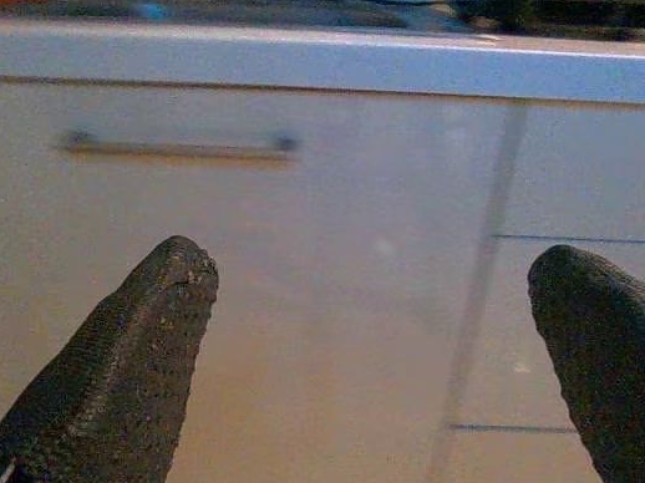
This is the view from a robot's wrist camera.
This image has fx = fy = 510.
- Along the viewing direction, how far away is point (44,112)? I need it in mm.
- 437 mm
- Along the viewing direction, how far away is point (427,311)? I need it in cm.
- 53.3 cm
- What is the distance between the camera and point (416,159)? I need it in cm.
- 45.1 cm
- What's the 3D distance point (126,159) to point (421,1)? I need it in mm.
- 627 mm
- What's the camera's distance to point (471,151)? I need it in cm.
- 44.5 cm
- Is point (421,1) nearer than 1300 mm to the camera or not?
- yes
